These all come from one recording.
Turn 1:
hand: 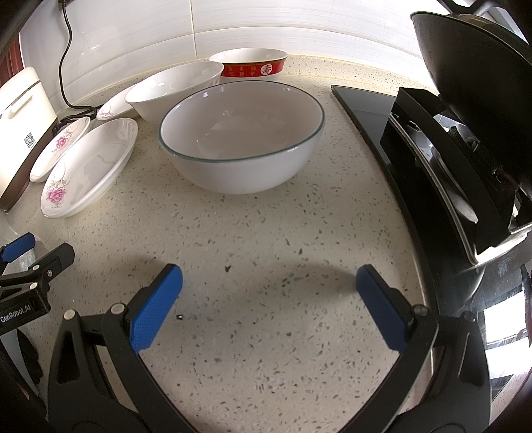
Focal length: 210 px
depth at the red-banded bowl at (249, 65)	191 mm.
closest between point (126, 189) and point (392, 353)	Point (392, 353).
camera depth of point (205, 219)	145 mm.
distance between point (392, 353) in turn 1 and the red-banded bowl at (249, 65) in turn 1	297 mm.
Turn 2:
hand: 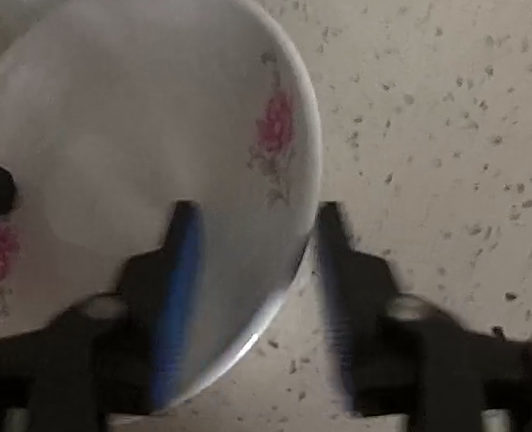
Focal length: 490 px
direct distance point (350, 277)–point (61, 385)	57 mm.
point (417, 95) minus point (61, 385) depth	86 mm.
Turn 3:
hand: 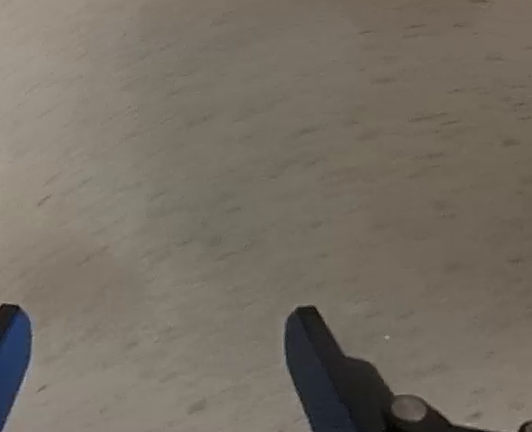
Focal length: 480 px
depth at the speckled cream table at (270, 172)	187 mm.
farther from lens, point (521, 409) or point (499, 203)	Point (499, 203).
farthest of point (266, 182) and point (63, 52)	Point (63, 52).
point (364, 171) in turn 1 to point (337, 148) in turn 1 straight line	36 mm.
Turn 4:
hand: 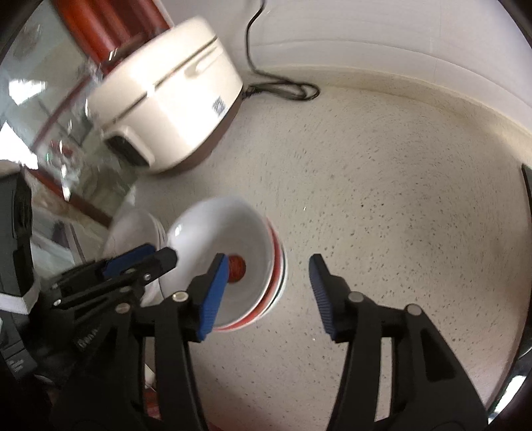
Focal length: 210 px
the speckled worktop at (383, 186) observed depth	205 mm.
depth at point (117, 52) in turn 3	235 mm.
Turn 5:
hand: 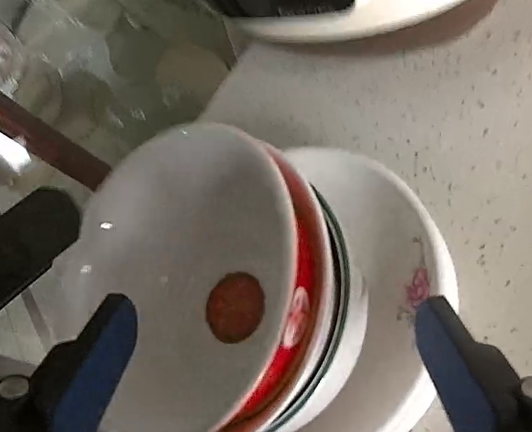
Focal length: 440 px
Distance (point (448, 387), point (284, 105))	184 mm.
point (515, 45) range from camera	174 mm.
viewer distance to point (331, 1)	168 mm.
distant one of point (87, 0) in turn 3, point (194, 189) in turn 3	Point (87, 0) in turn 3.
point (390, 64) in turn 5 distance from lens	210 mm.
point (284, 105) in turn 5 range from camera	239 mm.
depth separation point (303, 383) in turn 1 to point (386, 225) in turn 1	54 mm.
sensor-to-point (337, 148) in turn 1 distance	187 mm.
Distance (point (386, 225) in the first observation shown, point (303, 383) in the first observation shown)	125 mm.
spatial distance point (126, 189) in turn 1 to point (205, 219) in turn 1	96 mm.
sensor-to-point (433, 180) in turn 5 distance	170 mm.
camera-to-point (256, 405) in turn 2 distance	139 mm.
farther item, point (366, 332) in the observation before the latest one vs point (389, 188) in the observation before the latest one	Point (389, 188) in the observation before the latest one.
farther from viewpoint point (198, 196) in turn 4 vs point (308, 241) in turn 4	Point (198, 196) in turn 4.
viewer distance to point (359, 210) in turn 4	201 mm.
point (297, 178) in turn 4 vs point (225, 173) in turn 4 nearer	Point (297, 178) in turn 4.
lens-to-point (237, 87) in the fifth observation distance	270 mm.
